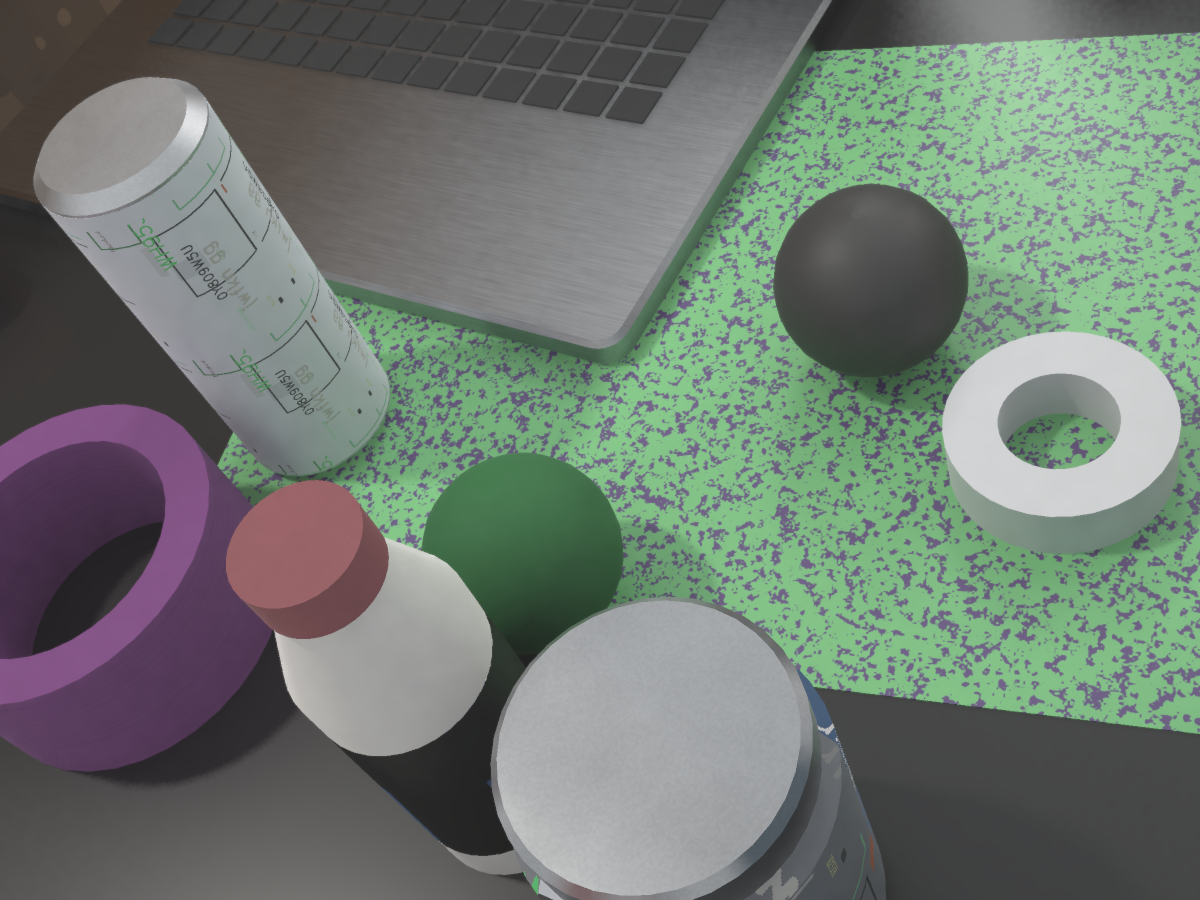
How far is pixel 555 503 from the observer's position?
0.38 meters

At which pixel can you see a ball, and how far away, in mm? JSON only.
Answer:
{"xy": [870, 280], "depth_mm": 390}

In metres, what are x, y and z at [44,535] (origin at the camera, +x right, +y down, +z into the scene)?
(-0.184, 0.028, 0.467)

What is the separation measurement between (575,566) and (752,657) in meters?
0.10

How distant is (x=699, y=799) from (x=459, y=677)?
0.07m

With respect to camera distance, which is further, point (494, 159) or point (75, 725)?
point (494, 159)

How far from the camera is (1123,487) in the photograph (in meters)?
0.37

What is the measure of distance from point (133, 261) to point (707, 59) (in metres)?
0.23

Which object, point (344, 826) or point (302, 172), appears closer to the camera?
point (344, 826)

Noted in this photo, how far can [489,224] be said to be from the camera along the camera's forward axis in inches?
19.86

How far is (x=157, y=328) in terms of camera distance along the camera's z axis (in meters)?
0.41

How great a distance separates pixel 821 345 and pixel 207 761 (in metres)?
0.22

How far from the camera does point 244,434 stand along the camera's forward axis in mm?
457

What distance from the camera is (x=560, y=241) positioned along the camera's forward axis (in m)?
0.49

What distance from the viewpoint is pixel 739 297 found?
0.47 meters

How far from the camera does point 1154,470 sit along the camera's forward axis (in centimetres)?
36.7

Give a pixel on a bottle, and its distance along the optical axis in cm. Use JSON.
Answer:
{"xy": [384, 658], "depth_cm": 29.3}

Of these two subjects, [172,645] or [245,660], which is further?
[245,660]

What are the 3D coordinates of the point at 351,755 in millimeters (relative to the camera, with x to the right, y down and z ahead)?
(-56, 69, 320)
